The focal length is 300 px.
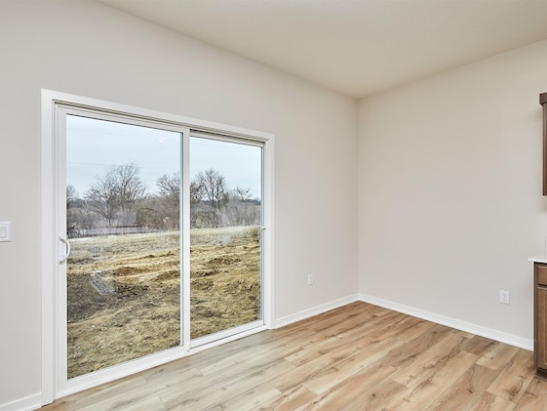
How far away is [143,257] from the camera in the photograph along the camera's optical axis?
100 inches

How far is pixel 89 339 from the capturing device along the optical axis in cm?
230

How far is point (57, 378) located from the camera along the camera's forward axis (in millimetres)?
2145

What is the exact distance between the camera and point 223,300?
303cm

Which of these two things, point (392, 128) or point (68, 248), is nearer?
point (68, 248)

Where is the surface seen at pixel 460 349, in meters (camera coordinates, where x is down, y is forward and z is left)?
(1.30, 2.68, -1.69)

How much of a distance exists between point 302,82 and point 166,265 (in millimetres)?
2475

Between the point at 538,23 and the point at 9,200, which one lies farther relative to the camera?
the point at 538,23

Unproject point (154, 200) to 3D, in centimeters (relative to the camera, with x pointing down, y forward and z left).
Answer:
(-4, 258, 99)

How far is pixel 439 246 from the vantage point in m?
3.33

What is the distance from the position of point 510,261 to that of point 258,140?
2713 millimetres

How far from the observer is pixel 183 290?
8.92 ft

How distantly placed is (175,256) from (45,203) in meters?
1.01

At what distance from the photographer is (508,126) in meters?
2.79

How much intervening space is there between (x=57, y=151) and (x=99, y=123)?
362 millimetres

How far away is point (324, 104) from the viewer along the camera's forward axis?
3758 mm

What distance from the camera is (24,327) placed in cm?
203

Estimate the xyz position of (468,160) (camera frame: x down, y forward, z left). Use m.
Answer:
(-0.46, 3.08, -2.02)

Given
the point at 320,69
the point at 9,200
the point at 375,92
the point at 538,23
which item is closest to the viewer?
the point at 9,200

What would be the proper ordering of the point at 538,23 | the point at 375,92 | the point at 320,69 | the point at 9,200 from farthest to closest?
1. the point at 375,92
2. the point at 320,69
3. the point at 538,23
4. the point at 9,200

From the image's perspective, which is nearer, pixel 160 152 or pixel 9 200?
pixel 9 200

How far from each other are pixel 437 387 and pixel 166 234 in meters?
2.40

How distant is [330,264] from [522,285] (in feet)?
6.33
